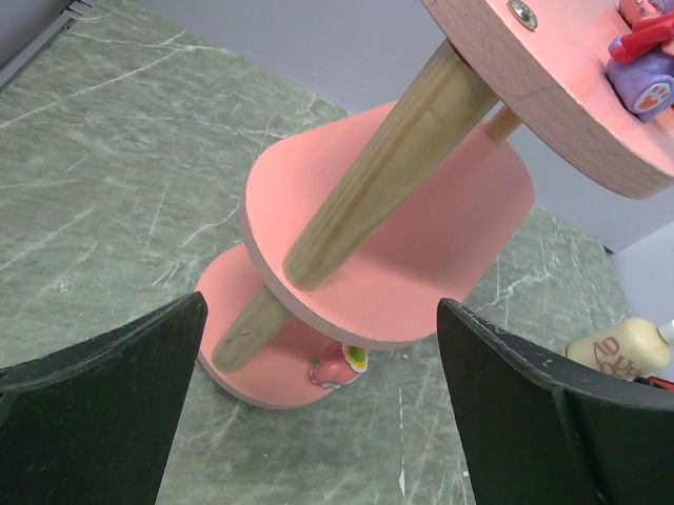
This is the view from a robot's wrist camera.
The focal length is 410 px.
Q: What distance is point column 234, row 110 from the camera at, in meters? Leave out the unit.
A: 0.60
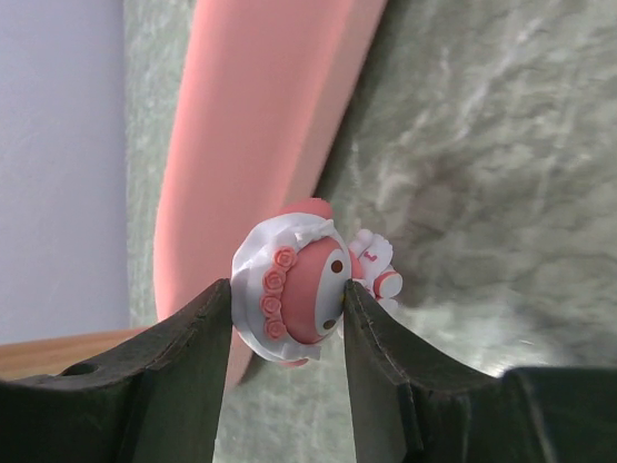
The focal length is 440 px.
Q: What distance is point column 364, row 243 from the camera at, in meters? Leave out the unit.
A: 0.16
